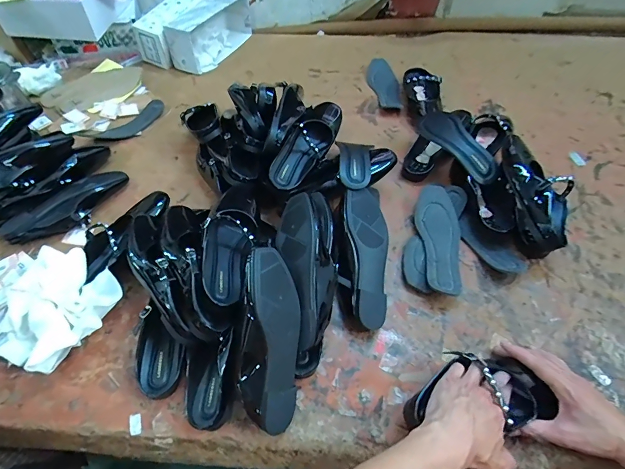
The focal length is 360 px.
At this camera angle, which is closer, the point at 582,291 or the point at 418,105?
the point at 582,291

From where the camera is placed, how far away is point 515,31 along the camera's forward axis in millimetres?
1069

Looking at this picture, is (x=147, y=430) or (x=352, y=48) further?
(x=352, y=48)

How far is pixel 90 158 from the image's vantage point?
0.704m

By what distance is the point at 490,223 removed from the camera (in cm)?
70.7

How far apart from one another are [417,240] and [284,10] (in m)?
0.919

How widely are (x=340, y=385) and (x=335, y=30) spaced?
43.84 inches

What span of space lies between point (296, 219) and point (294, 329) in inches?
6.49

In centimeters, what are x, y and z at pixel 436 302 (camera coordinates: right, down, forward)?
(20.3, 11.3, 62.0)

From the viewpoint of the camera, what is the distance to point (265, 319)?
464 mm

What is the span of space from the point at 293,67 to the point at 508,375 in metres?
0.909

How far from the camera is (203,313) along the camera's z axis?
1.580 ft

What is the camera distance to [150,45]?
0.981 meters

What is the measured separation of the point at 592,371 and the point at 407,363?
0.864ft

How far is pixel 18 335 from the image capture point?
49.9cm

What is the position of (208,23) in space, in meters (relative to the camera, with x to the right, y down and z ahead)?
(-0.314, -0.630, 1.044)

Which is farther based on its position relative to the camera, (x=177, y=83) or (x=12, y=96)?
(x=177, y=83)

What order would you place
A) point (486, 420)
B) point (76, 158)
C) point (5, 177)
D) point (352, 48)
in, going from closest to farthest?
point (486, 420)
point (5, 177)
point (76, 158)
point (352, 48)

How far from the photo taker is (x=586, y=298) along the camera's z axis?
0.633m

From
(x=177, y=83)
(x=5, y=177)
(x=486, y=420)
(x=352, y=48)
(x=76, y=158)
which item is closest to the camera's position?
(x=486, y=420)

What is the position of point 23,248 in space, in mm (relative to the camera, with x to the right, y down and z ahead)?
(-539, 27, 617)

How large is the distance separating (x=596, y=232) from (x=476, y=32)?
2.254 ft

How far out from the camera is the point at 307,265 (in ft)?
1.700
